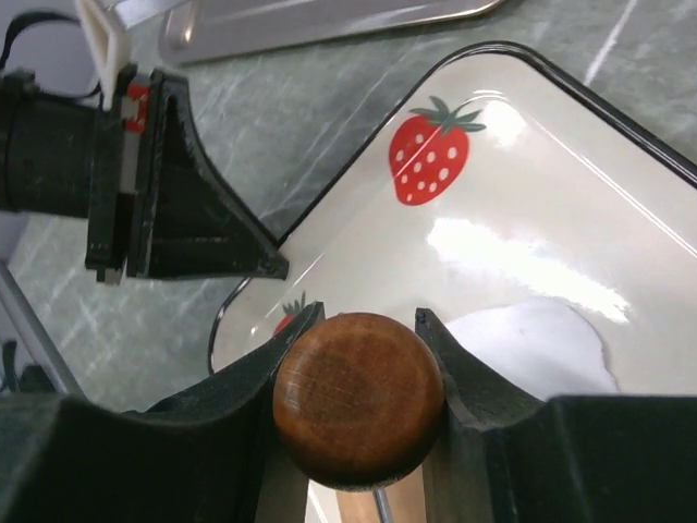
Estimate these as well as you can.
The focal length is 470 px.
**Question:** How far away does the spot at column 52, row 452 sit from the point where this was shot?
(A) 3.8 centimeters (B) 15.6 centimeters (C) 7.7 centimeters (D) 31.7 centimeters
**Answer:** (A)

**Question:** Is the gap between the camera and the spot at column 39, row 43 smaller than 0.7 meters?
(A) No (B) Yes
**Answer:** (B)

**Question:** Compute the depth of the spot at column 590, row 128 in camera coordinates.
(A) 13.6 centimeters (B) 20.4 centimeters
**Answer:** (B)

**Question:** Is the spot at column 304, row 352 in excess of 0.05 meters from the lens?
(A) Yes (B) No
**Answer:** (A)

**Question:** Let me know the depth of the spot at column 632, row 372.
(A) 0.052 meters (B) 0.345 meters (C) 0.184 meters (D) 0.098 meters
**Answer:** (C)

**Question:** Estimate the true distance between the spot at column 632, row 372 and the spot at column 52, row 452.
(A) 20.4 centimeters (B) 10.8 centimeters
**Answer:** (A)

